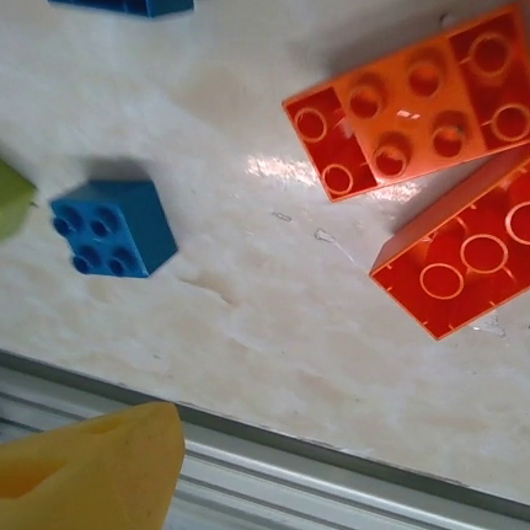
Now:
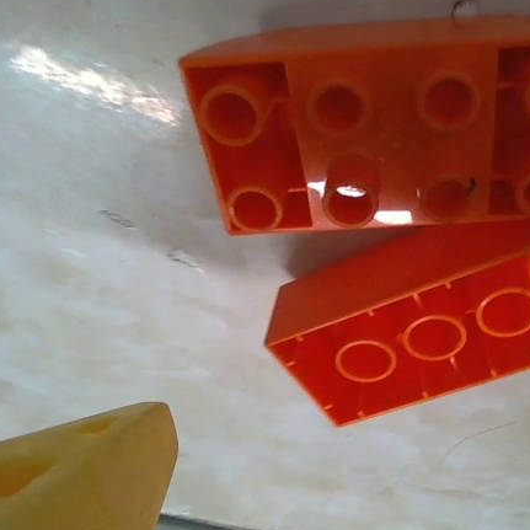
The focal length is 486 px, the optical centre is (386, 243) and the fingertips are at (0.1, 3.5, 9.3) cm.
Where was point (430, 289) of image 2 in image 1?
[461, 212]
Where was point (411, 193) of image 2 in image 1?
[426, 147]
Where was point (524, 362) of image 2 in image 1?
out of view
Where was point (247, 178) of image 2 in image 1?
[329, 160]
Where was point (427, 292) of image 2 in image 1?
[461, 215]
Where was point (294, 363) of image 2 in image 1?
[392, 288]
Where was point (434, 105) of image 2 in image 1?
[418, 86]
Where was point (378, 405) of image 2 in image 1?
[461, 317]
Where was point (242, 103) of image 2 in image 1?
[315, 116]
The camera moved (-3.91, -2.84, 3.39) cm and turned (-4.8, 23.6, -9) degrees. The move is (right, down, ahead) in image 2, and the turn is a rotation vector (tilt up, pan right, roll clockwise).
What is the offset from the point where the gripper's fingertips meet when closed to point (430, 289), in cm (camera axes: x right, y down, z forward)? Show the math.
In image 1: (461, 212)
Lens distortion: small
Without the rotation = (461, 212) rotated by (4.8, -23.6, 9) degrees = (265, 166)
Parallax in x = 265 - 430 = -165 px
Pixels from centre = 265 - 386 = -121 px
Depth = (focal length · move right - pixels from centre · move ahead) / parallax = (486 · (-3.91) - (-121) · 3.39) / (-165) = (-1900.26 - (-410.19)) / (-165) = -1490.07 / (-165) = 9.0 cm
Right of the camera = (x - centre x) · depth / focal length = (430 - 386) · 9.0 / 486 = 0.8 cm
Down from the camera = (y - centre y) · depth / focal length = (289 - 243) · 9.0 / 486 = 0.9 cm
From the fingertips = (right, down, depth) - fingertips = (0.8, 0.9, 9.0) - (0.1, 3.5, 9.3) = (0.7, -2.6, -0.3) cm
If I closed now, would that point be between the fingertips? no
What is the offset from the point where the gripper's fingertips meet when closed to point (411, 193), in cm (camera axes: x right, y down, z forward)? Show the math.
In image 1: (426, 147)
Lens distortion: small
Without the rotation = (426, 147) rotated by (4.8, -23.6, 9) degrees = (239, 89)
Parallax in x = 239 - 411 = -172 px
Pixels from centre = 239 - 386 = -147 px
Depth = (focal length · move right - pixels from centre · move ahead) / parallax = (486 · (-3.91) - (-147) · 3.39) / (-172) = (-1900.26 - (-498.33)) / (-172) = -1401.93 / (-172) = 8.2 cm
Right of the camera = (x - centre x) · depth / focal length = (411 - 386) · 8.2 / 486 = 0.4 cm
Down from the camera = (y - centre y) · depth / focal length = (193 - 243) · 8.2 / 486 = -0.8 cm
From the fingertips = (right, down, depth) - fingertips = (0.4, -0.8, 8.2) - (0.1, 3.5, 9.3) = (0.3, -4.3, -1.1) cm
If I closed now, would that point be between the fingertips? no
